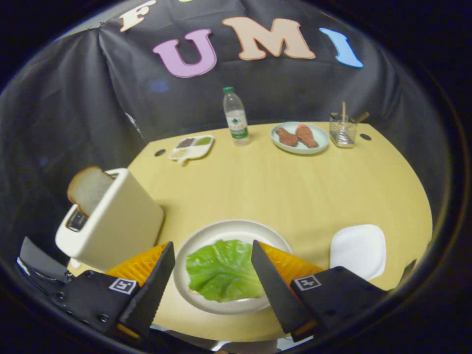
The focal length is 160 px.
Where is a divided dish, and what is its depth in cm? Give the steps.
Pixel: (191, 147)
Edge pixels: (168, 154), (212, 143)
Size in the image = √((212 - 168)² + (154 - 143)²) = 45 px
True size ≈ 17.4 cm
Depth = focal length · true size / size in the image = 160 · 17.4 / 45 = 61.9 cm
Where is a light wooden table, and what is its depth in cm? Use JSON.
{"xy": [261, 191], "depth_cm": 37.5}
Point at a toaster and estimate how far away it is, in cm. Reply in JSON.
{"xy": [113, 223], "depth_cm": 22.3}
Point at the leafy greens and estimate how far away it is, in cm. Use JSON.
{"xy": [221, 269], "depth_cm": 22.2}
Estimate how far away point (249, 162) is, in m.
0.476
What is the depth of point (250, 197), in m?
0.370
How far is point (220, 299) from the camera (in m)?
0.184
